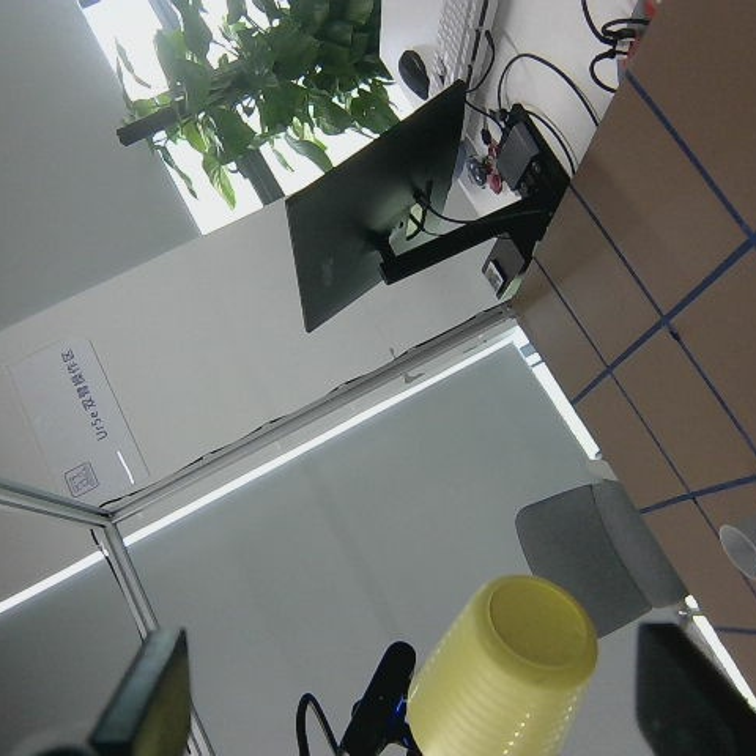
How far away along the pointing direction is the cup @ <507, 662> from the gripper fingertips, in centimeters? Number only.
16.6
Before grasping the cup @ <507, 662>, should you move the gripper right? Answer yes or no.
Yes
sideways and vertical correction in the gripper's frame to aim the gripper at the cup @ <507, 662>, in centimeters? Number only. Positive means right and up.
5.8, -9.1
